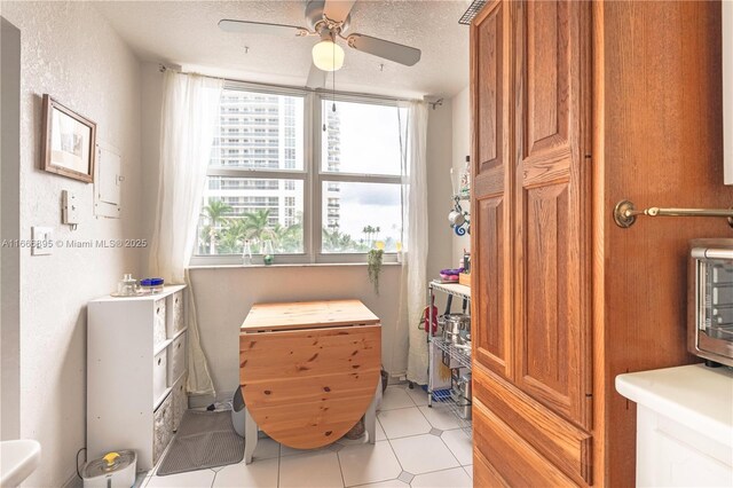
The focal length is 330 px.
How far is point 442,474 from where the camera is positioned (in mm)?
1785

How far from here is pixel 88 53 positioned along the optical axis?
5.87 feet

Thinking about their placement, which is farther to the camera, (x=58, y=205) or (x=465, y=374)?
(x=465, y=374)

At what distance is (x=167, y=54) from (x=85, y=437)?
2399 mm

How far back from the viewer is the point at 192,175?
2418 millimetres

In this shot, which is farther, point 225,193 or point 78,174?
point 225,193

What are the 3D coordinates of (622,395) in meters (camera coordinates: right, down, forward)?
(0.57, 0.34, 0.74)

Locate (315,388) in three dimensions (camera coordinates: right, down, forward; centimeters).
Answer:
(-29, 83, 190)

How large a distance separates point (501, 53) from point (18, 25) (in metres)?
1.86

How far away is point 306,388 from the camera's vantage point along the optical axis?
74.4 inches

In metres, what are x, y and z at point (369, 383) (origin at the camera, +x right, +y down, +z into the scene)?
(0.02, 0.83, 1.98)

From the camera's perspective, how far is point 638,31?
77 centimetres

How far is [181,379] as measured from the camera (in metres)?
2.34

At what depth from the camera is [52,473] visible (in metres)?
1.53

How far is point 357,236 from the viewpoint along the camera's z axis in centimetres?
289

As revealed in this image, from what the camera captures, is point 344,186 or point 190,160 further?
point 344,186

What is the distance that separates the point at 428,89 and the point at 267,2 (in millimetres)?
1475

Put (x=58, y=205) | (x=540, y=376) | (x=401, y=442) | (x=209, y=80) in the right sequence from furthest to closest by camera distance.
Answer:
1. (x=209, y=80)
2. (x=401, y=442)
3. (x=58, y=205)
4. (x=540, y=376)

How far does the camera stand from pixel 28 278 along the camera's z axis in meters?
1.38

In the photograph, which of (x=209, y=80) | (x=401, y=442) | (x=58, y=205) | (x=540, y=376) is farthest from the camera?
(x=209, y=80)

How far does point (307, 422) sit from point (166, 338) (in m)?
1.03

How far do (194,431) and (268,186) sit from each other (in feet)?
6.00

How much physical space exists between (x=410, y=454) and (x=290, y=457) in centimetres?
71
